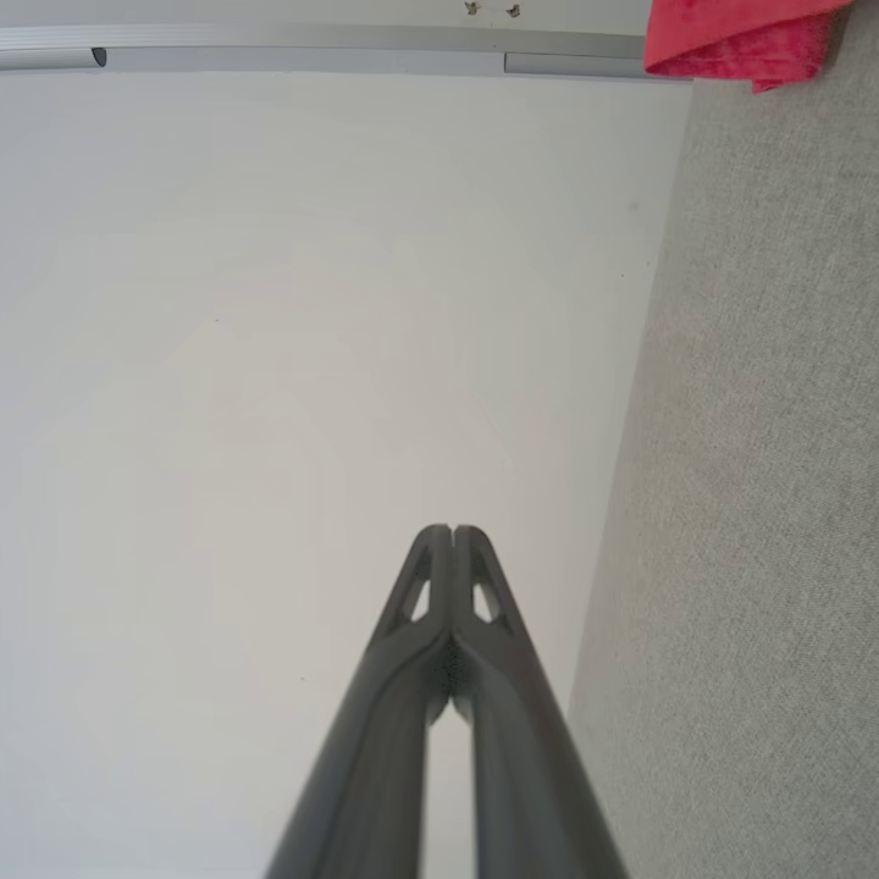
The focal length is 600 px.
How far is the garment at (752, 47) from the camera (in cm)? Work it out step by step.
True size: about 6.5 cm
Edges: (645, 47), (828, 47)
Apparent size = 828 - 645 = 183 px
Depth = focal length * true size / apparent size = 600 * 6.5 / 183 = 21.3 cm
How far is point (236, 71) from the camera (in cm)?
48.1
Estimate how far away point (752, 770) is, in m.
0.223
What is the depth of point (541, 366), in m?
0.601
